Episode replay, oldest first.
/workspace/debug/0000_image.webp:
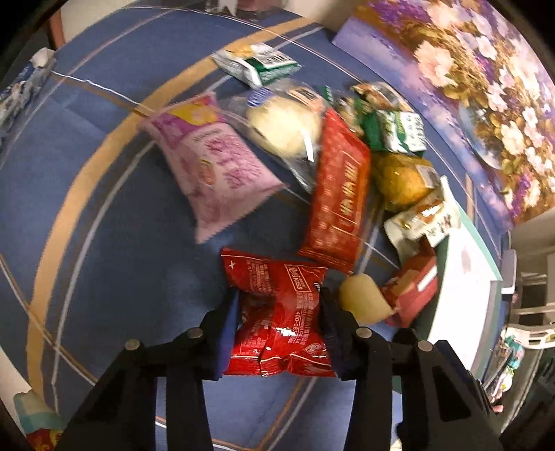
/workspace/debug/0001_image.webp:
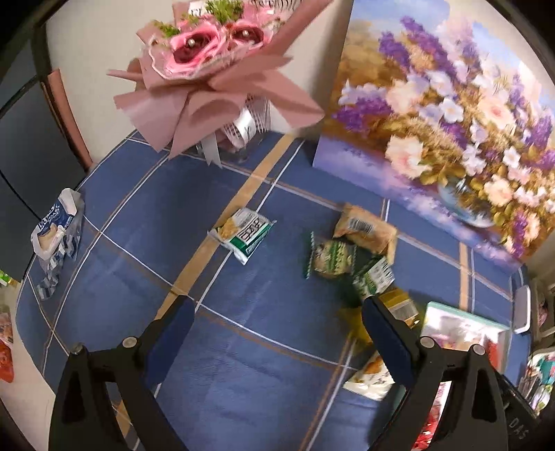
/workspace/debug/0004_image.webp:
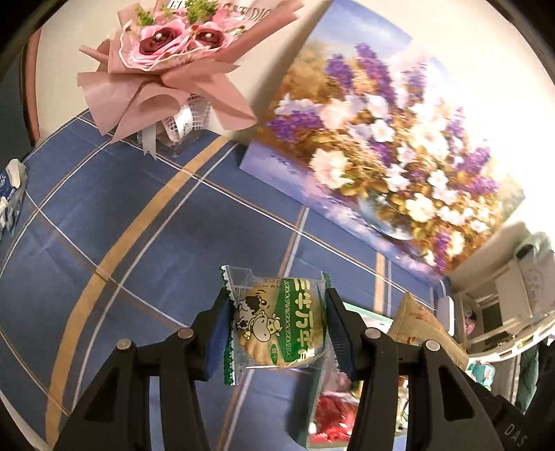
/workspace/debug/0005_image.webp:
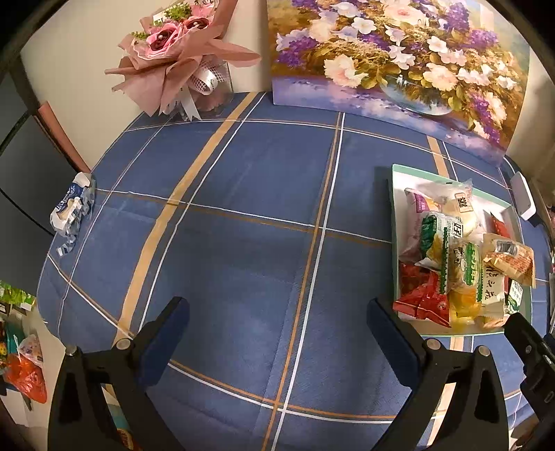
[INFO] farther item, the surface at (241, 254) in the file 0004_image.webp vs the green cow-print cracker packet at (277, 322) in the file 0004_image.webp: The surface at (241, 254) in the file 0004_image.webp.
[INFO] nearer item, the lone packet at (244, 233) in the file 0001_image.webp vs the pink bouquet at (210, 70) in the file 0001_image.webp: The pink bouquet.
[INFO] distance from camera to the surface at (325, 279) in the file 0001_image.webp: 11 in.
